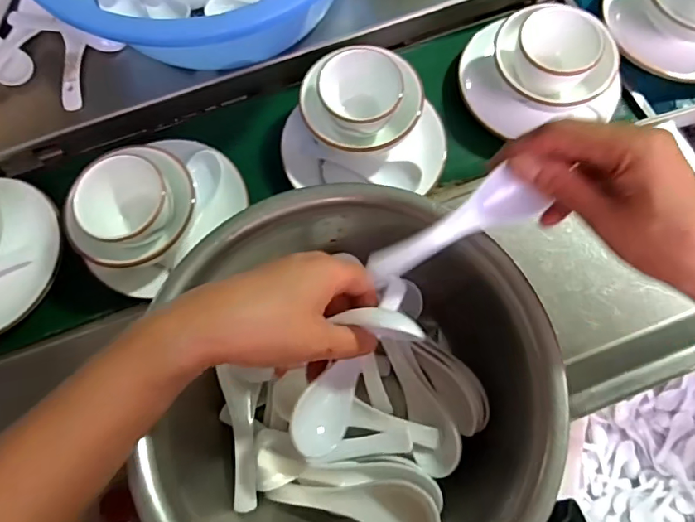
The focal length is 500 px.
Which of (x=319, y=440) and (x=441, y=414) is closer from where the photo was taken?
(x=319, y=440)

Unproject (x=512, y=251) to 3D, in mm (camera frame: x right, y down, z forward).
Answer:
(140, -9, 422)

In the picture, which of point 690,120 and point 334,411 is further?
point 690,120

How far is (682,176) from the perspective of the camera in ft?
0.78

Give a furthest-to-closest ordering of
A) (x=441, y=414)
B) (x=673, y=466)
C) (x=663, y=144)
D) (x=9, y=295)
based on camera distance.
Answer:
(x=673, y=466)
(x=9, y=295)
(x=441, y=414)
(x=663, y=144)

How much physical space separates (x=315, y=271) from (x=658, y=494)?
45.28 inches

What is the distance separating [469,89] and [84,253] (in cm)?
38.0

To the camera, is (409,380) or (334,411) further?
(409,380)

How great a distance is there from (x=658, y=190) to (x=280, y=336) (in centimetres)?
19.4

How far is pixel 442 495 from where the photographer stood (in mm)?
330

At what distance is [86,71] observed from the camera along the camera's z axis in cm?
48.4

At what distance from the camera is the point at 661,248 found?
0.24 m

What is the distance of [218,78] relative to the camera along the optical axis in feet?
1.60

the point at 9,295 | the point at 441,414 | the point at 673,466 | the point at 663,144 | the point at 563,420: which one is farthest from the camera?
the point at 673,466

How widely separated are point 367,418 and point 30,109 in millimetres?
448

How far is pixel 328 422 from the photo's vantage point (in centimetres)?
30.6

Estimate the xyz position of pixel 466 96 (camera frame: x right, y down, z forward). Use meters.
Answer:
(0.118, -0.163, 0.479)

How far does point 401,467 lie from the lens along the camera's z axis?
34.1cm

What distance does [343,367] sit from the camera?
1.036ft

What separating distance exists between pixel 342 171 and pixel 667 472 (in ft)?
3.41

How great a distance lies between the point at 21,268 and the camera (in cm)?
46.3

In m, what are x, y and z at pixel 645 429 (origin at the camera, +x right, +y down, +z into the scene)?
(0.630, 0.352, 1.084)

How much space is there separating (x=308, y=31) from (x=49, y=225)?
12.14 inches
